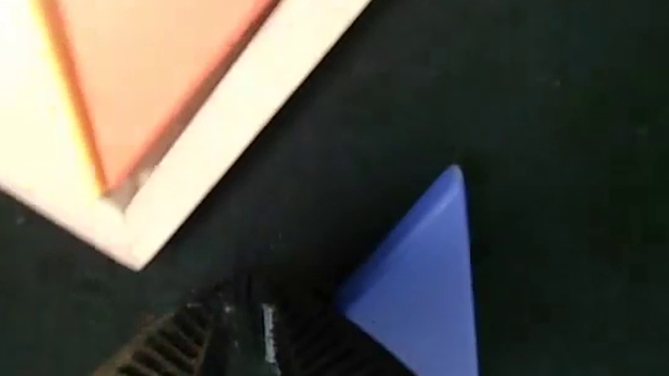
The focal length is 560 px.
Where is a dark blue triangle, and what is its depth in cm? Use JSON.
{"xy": [422, 286], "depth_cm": 11.2}
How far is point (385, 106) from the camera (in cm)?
9.9
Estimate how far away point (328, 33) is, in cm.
8.7
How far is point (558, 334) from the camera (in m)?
0.123
